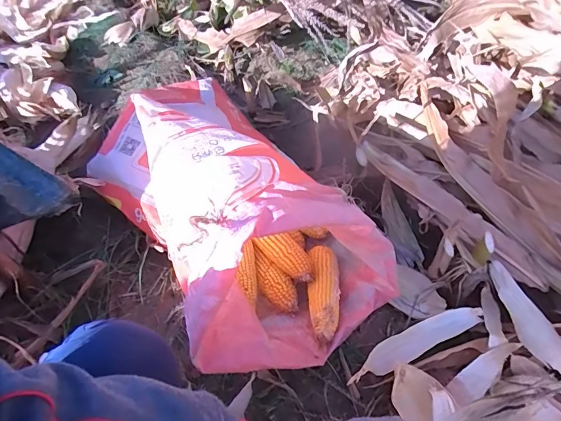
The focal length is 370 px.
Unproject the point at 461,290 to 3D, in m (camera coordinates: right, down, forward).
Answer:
(0.329, 0.146, 0.680)

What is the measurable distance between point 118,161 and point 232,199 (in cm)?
54.3

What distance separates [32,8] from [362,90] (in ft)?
6.517

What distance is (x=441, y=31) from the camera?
32.43 inches

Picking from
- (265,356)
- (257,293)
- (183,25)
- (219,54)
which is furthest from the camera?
(183,25)

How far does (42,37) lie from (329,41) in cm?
130.5

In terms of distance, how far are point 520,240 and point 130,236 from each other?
0.843 metres

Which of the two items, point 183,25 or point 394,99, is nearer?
point 394,99

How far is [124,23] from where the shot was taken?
1622mm

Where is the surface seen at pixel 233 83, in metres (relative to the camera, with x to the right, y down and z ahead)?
(-0.171, -0.462, 1.359)

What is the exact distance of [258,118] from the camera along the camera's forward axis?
3.831 ft

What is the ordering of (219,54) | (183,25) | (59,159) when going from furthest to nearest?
(183,25)
(219,54)
(59,159)

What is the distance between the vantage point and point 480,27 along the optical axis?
0.869m

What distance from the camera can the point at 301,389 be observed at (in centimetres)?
64.9

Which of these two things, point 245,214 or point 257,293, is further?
point 257,293

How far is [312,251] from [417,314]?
22.7 centimetres

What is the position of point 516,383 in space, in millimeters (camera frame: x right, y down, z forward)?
(376, 277, 596)

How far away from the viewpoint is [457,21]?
2.779 ft

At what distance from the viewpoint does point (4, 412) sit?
215 mm

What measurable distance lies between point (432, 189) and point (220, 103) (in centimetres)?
59.9

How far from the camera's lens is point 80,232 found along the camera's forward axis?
3.078ft

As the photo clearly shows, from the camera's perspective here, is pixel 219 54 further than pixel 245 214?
Yes

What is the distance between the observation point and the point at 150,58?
1.479 meters
